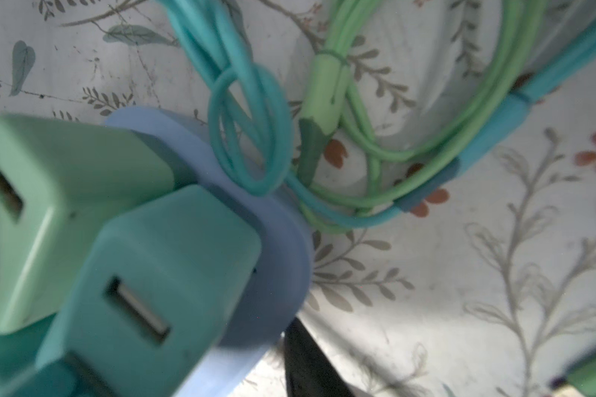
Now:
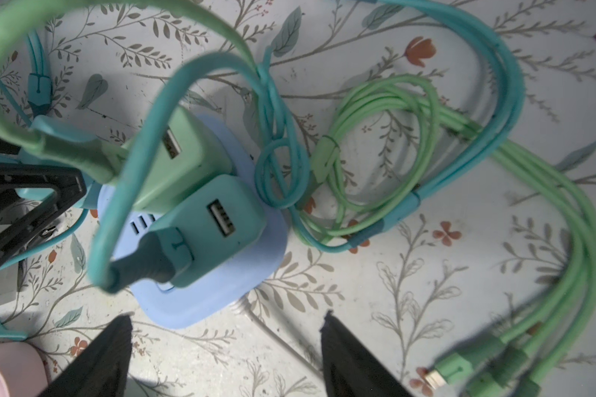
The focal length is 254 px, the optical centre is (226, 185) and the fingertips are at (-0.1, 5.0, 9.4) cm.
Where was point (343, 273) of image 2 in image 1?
[407, 248]
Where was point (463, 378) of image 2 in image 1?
out of view
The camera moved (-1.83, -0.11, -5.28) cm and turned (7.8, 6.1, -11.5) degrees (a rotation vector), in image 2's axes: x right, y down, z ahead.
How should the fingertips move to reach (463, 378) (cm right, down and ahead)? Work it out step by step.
In image 1: out of view, so can't triangulate
Depth by eye ≈ 12.9 cm
Right of the camera ≈ 12.1 cm
Down from the camera ≈ 9.2 cm
Offset = (right, down, depth) - fingertips = (12.1, 9.2, 12.9) - (-0.1, 5.0, 9.4) = (12.2, 4.2, 3.5) cm
Between the fingers? no
